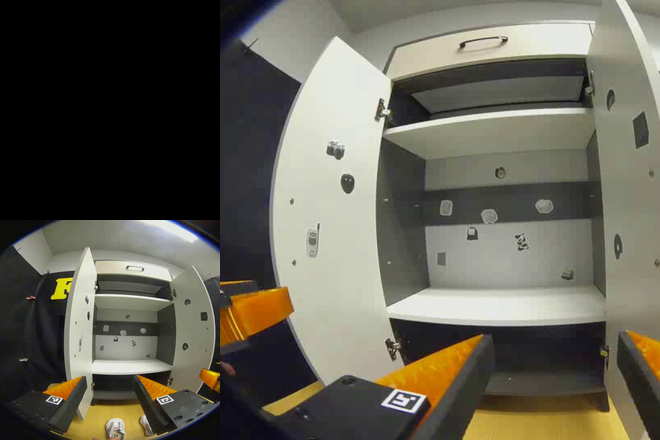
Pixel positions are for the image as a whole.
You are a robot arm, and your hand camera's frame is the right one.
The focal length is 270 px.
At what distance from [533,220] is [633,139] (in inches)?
19.10

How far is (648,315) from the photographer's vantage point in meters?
0.181

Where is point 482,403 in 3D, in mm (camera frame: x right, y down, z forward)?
(42, 542, 522)

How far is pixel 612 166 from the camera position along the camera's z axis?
0.303 meters

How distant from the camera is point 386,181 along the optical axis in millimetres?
621

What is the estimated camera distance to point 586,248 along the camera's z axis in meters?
0.623

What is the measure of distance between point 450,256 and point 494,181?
28.6cm

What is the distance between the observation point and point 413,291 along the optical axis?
27.59 inches

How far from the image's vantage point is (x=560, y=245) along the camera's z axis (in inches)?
25.71

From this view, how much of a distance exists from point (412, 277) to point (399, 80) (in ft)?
1.872

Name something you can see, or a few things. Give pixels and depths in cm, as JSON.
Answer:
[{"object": "dark handle", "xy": [483, 41], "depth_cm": 46.6}, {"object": "white shoe cabinet", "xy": [501, 303], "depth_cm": 53.9}]

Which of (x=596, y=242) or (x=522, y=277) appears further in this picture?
(x=522, y=277)

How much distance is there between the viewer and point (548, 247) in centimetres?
66.7

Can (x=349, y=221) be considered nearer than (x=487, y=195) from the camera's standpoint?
Yes

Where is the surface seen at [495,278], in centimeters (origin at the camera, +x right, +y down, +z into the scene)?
(15.5, 19.4, 73.0)

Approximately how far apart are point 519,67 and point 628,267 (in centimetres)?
52.1

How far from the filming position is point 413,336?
0.634 metres
